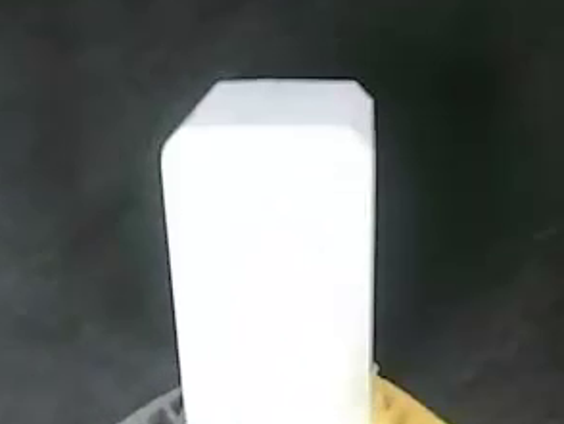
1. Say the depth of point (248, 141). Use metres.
0.093
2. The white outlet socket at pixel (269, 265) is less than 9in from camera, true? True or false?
true
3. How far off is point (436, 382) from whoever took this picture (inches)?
4.9
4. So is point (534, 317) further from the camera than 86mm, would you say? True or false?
true
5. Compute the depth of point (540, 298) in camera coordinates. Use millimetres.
120
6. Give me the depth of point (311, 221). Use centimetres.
9.5
